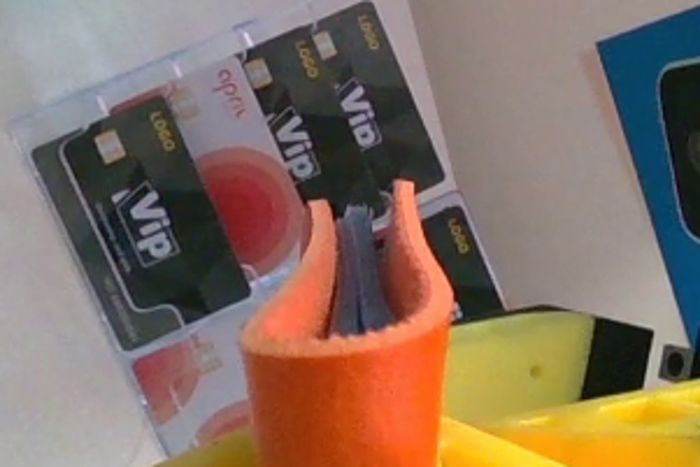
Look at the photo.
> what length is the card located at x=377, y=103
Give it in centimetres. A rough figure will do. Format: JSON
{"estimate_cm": 8}
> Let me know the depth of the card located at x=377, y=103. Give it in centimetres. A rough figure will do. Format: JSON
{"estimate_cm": 39}
